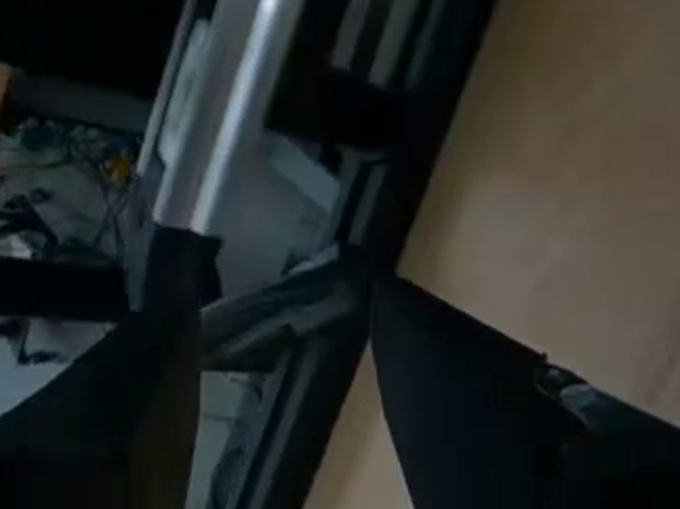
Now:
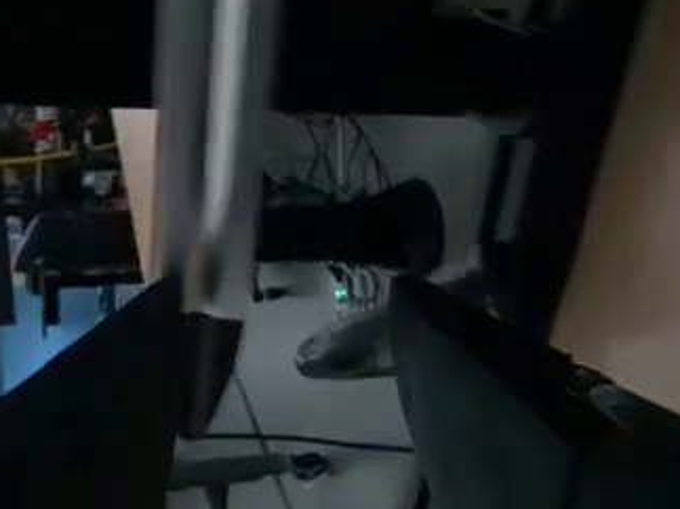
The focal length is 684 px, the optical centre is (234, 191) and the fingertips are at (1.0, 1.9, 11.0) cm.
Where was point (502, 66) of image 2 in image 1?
[371, 112]
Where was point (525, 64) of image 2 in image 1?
[386, 113]
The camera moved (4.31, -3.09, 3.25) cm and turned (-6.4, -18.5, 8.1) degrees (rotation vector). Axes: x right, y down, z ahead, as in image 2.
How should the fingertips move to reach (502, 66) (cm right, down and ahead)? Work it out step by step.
In image 1: (371, 112)
Lens distortion: small
Corrected for the turn = (371, 112) rotated by (6.4, 18.5, -8.1) degrees = (611, -21)
Disparity in x = 611 - 502 = 109 px
Pixels from centre = 611 - 234 = 377 px
Depth = (focal length * move right - pixels from centre * move ahead) / disparity = (684 * 4.31 - 377 * 3.25) / 109 = (2948.04 - 1225.25) / 109 = 1722.79 / 109 = 15.8 cm
Right of the camera = (x - centre x) * depth / focal length = (502 - 234) * 15.8 / 684 = 6.2 cm
Down from the camera = (y - centre y) * depth / focal length = (66 - 191) * 15.8 / 684 = -2.9 cm
From the fingertips = (right, down, depth) - fingertips = (6.2, -2.9, 15.8) - (1.0, 1.9, 11.0) = (5.2, -4.8, 4.8) cm
Between the fingers? no
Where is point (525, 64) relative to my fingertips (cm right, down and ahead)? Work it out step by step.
In image 1: (386, 113)
Lens distortion: small
Corrected for the turn = (386, 113) rotated by (6.4, 18.5, -8.1) degrees = (630, -24)
Disparity in x = 630 - 525 = 105 px
Pixels from centre = 630 - 234 = 396 px
Depth = (focal length * move right - pixels from centre * move ahead) / disparity = (684 * 4.31 - 396 * 3.25) / 105 = (2948.04 - 1287) / 105 = 1661.04 / 105 = 15.8 cm
Right of the camera = (x - centre x) * depth / focal length = (525 - 234) * 15.8 / 684 = 6.7 cm
Down from the camera = (y - centre y) * depth / focal length = (64 - 191) * 15.8 / 684 = -2.9 cm
From the fingertips = (right, down, depth) - fingertips = (6.7, -2.9, 15.8) - (1.0, 1.9, 11.0) = (5.7, -4.8, 4.8) cm
Between the fingers? no
